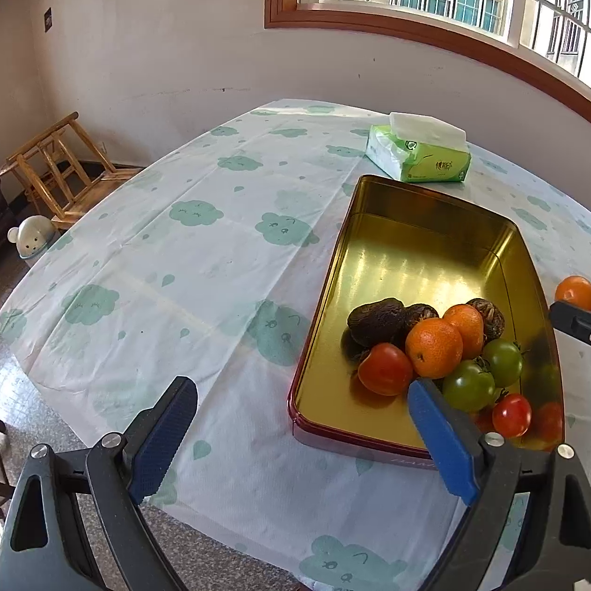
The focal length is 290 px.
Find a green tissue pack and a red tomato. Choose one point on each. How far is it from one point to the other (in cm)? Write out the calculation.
Green tissue pack: at (406, 161), depth: about 32.2 cm
Red tomato: at (386, 372), depth: about 16.4 cm
Gap across the image: about 23.7 cm
Depth gap = 32.2 - 16.4 = 15.8 cm
Straight-line distance = sqrt(gap across the image^2 + depth gap^2) = sqrt(23.7^2 + 15.8^2) = 28.5 cm
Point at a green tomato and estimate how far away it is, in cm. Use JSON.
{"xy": [469, 387], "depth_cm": 15.4}
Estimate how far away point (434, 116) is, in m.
0.659
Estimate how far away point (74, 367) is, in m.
0.177
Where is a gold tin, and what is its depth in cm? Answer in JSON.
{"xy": [409, 243], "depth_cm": 27.2}
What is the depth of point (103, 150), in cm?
138.7
